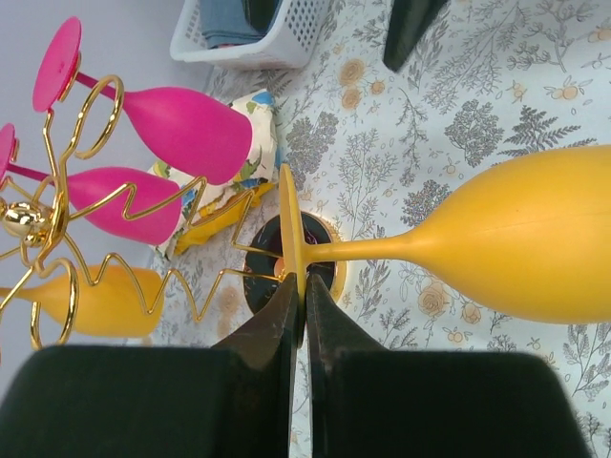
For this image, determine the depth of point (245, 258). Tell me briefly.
Depth: 518 mm.
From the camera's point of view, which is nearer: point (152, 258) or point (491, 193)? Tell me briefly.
Point (491, 193) is closer to the camera.
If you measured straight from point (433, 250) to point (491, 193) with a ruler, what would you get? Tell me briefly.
32 mm or so.
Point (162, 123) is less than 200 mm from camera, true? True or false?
False
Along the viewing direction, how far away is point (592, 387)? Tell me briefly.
Looks like 285 mm.
